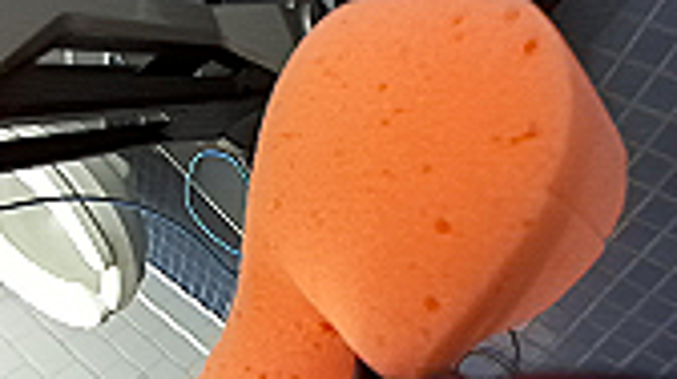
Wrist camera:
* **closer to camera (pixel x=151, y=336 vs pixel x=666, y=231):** Pixel x=666, y=231
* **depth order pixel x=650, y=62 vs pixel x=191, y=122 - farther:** Pixel x=650, y=62
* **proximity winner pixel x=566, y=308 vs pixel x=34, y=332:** Pixel x=566, y=308
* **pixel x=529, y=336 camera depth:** 0.702 m
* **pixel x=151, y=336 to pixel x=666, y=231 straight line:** 1.384 m
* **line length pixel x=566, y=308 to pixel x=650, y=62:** 0.432 m
